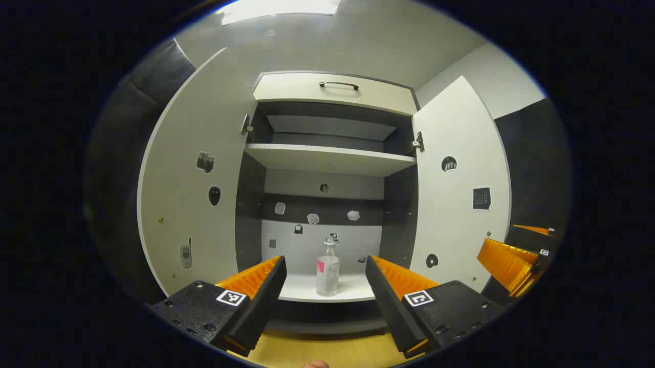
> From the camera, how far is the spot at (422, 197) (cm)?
~36.6 cm
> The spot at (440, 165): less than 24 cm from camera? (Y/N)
N
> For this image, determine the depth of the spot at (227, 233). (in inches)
~11.8 in
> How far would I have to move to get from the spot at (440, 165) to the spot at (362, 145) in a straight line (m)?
~0.388 m
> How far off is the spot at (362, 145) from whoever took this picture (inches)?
~25.6 in
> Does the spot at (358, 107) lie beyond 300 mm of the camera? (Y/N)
Y
